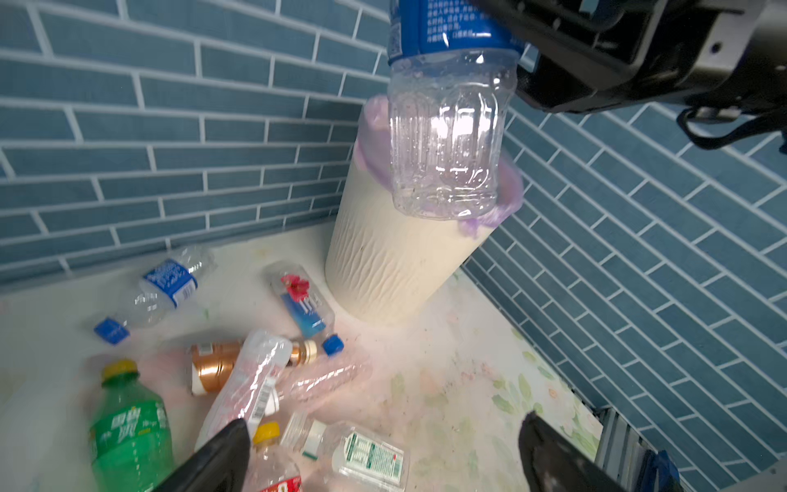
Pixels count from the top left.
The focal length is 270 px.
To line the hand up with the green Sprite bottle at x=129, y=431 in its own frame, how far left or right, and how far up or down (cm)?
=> 24.8 centimeters to the left; 16.7 centimeters down
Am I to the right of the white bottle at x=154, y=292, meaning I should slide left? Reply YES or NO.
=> YES
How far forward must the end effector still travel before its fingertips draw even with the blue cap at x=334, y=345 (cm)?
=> 28.2 centimeters
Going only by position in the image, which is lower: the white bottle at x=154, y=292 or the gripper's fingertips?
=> the gripper's fingertips
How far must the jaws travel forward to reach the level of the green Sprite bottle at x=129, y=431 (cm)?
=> 11.7 centimeters
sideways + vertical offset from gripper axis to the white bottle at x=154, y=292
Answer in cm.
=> 30.1 centimeters to the left; 10.3 centimeters down
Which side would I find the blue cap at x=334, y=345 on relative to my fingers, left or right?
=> left
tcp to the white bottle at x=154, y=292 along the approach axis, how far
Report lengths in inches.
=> 10.2 inches
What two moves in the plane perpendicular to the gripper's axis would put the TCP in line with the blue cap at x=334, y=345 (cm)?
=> 7.3 centimeters to the left; 21.3 centimeters down
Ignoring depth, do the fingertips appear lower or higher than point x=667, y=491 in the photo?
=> higher
